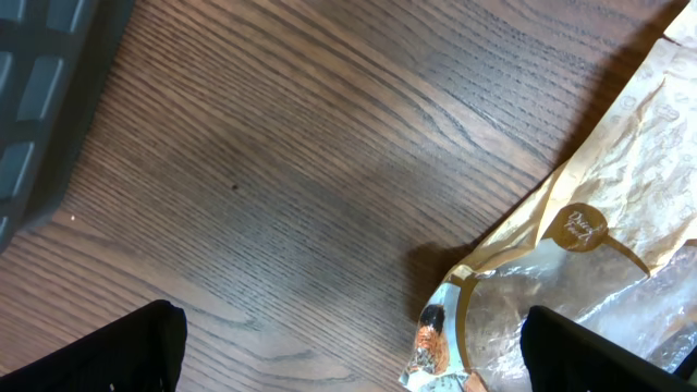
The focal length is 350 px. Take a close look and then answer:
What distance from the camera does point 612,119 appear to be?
0.525 ft

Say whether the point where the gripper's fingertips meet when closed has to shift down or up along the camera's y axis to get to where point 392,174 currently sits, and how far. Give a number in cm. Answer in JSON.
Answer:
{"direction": "up", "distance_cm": 4.5}

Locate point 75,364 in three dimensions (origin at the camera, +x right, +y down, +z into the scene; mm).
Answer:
(-49, 30, 62)

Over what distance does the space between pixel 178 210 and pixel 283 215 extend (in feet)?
0.197

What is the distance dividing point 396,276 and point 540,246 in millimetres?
75

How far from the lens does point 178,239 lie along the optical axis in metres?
0.202

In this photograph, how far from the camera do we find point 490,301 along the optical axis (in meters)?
0.164

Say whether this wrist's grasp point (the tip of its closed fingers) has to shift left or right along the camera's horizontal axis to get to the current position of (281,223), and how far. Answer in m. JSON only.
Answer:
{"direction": "left", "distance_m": 0.037}

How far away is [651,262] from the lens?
0.474 feet

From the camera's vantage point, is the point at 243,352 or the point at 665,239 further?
the point at 243,352

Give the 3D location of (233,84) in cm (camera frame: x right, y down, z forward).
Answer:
(-6.0, -5.7, 18.0)

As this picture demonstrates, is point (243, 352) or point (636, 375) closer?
point (636, 375)

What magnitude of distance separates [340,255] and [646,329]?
0.155 metres

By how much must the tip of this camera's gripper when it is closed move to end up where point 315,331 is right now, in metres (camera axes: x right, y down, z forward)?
(-0.020, 0.046, 0.114)

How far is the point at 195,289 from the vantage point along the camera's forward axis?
0.208 meters

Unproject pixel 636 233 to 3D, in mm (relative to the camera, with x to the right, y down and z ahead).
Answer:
(122, 16, 149)

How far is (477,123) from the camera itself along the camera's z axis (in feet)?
0.581

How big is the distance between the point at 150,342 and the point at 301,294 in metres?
0.124

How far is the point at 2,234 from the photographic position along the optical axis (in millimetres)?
155

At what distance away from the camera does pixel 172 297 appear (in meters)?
0.211

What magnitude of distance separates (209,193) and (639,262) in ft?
0.677

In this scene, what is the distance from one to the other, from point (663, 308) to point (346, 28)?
8.04 inches

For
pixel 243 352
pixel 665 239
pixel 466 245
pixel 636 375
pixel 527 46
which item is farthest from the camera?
pixel 243 352

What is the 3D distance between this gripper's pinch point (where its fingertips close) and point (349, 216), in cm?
10.0

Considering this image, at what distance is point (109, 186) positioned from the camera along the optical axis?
197 millimetres

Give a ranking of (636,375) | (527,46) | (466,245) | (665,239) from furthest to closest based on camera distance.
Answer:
(466,245)
(527,46)
(665,239)
(636,375)

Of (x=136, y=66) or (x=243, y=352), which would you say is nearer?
(x=136, y=66)
